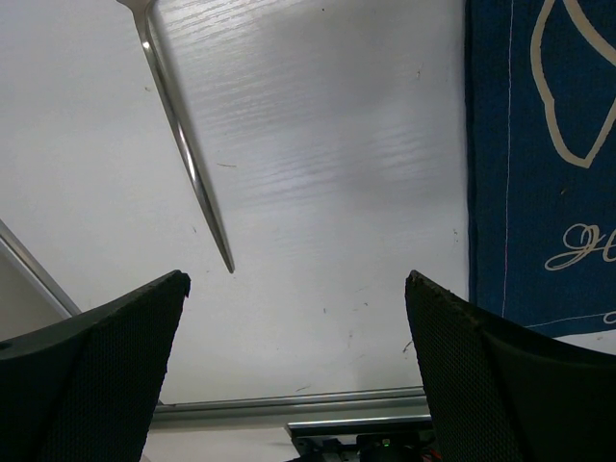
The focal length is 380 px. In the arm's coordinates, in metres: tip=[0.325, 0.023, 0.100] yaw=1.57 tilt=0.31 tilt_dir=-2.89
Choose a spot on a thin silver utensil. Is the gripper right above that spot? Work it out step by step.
Thin silver utensil: at (183, 144)
Spot straight below the gripper: (311, 178)
Error right in the picture: about -0.073 m
Error up in the picture: about 0.020 m
Picture right, in the arm's axes = (cos(yaw), sin(yaw)) = (cos(1.57), sin(1.57)) = (0.001, 1.000)
Picture up, in the arm's axes = (-sin(yaw), cos(yaw)) = (-1.000, 0.001)
Move = error right * picture right + error up * picture up = -0.073 * (0.001, 1.000) + 0.020 * (-1.000, 0.001) = (-0.020, -0.073) m
New position = tip + move = (0.325, 0.023) + (-0.020, -0.073) = (0.305, -0.050) m
Length of the move = sqrt((-0.020)^2 + (-0.073)^2) = 0.076 m
Lined up (within 0.02 m)? 0.076 >= 0.02, so no
